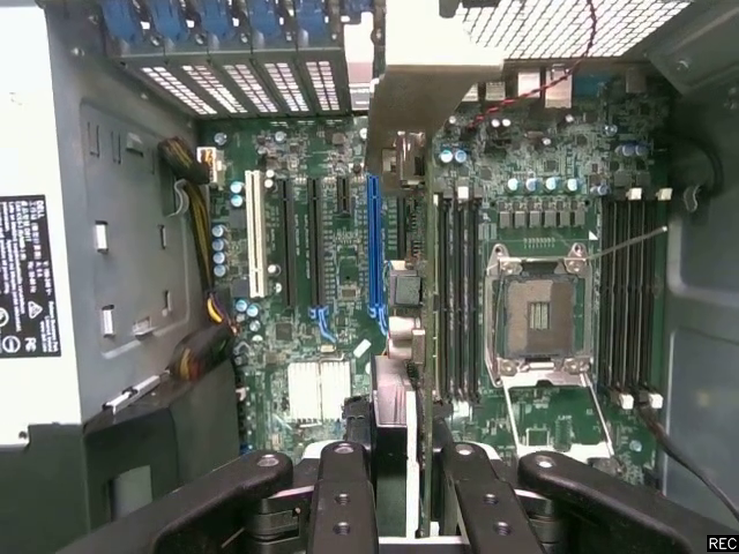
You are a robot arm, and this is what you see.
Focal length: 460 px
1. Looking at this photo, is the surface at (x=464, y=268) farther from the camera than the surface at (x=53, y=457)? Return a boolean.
True
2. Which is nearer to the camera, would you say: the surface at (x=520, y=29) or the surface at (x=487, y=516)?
It's the surface at (x=487, y=516).
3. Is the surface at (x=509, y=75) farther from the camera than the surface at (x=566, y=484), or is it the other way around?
Looks like the surface at (x=509, y=75).
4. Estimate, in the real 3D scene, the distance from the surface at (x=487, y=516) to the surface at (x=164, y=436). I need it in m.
Close to 0.181 m.
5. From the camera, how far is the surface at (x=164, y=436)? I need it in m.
That's 0.213 m.
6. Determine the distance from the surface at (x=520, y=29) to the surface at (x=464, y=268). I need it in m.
Just about 0.150 m.
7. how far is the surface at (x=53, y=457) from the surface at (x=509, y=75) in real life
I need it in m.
Around 0.320 m.
